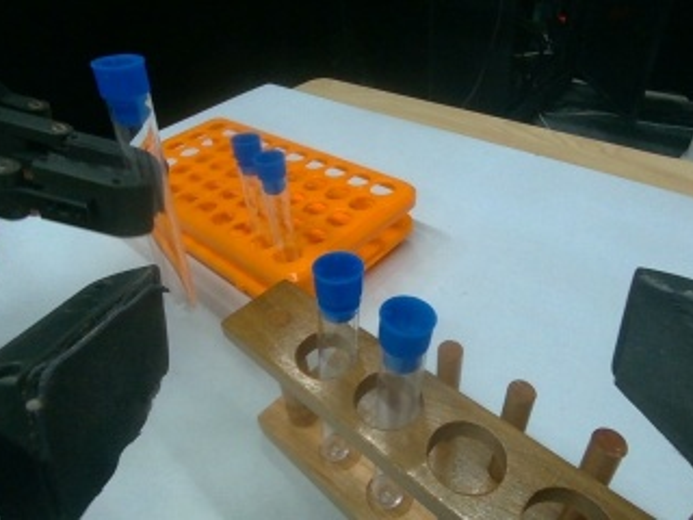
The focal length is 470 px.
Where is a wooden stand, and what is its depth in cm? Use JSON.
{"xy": [475, 471], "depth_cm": 14.2}
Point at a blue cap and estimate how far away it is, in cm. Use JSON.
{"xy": [336, 267], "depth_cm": 15.1}
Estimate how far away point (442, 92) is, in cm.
163.3
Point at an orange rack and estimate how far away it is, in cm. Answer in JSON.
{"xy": [354, 202], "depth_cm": 32.2}
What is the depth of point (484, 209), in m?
0.380
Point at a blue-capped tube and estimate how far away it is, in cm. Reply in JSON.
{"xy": [120, 74], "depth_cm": 14.8}
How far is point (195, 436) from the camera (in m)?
0.249
